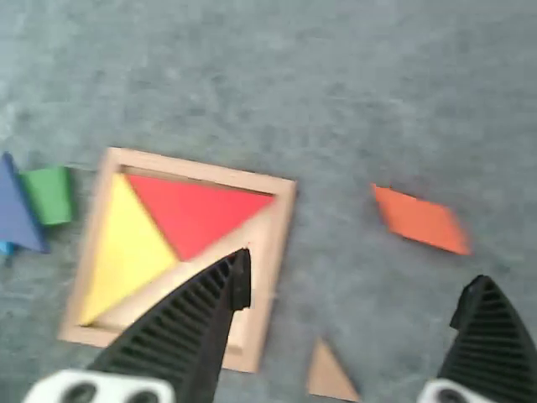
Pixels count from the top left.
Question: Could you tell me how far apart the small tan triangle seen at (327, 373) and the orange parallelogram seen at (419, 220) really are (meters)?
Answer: 0.114 meters

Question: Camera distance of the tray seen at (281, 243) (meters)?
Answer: 0.248 meters

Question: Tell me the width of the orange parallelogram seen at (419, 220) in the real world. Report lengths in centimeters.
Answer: 2.9 centimeters

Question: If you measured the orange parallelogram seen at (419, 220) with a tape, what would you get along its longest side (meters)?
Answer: 0.062 meters

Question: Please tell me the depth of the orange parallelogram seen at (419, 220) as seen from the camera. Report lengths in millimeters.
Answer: 247 millimeters

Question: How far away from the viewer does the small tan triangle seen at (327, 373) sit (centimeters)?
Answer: 24.3 centimeters

